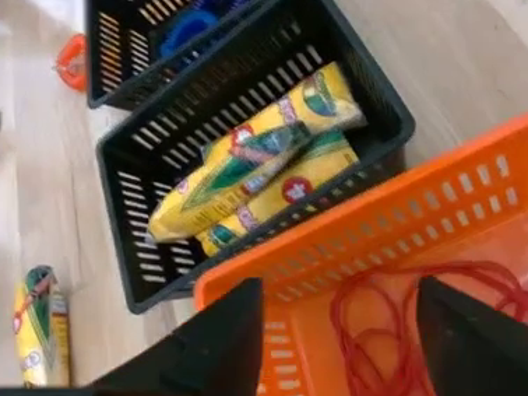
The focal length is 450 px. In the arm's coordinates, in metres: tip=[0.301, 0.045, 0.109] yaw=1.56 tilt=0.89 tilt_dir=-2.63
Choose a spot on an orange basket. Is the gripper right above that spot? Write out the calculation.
Orange basket: at (509, 203)
Going straight down, the gripper lands at: (448, 339)
Error right in the picture ≈ 0.033 m
Error up in the picture ≈ 0.050 m
Picture right, in the arm's axes = (cos(yaw), sin(yaw)) = (cos(1.56), sin(1.56)) = (0.011, 1.000)
Picture up, in the arm's axes = (-sin(yaw), cos(yaw)) = (-1.000, 0.011)
Move = error right · picture right + error up · picture up = 0.033 · (0.011, 1.000) + 0.050 · (-1.000, 0.011) = (-0.050, 0.034) m
New position = tip + move = (0.301, 0.045) + (-0.050, 0.034) = (0.251, 0.079) m
Distance to move = √((-0.050)² + 0.034²) = 0.060 m
Lined up (within 0.02 m)? 0.060 ≥ 0.02, so no
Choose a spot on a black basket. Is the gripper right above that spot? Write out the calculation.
Black basket: at (295, 35)
Going straight down, the gripper lands at: (448, 339)
Error right in the picture ≈ -0.053 m
Error up in the picture ≈ 0.158 m
Picture right, in the arm's axes = (cos(yaw), sin(yaw)) = (cos(1.56), sin(1.56)) = (0.011, 1.000)
Picture up, in the arm's axes = (-sin(yaw), cos(yaw)) = (-1.000, 0.011)
Move = error right · picture right + error up · picture up = -0.053 · (0.011, 1.000) + 0.158 · (-1.000, 0.011) = (-0.159, -0.051) m
New position = tip + move = (0.301, 0.045) + (-0.159, -0.051) = (0.142, -0.006) m
Distance to move = √((-0.159)² + (-0.051)²) = 0.167 m
Lined up (within 0.02 m)? 0.167 ≥ 0.02, so no
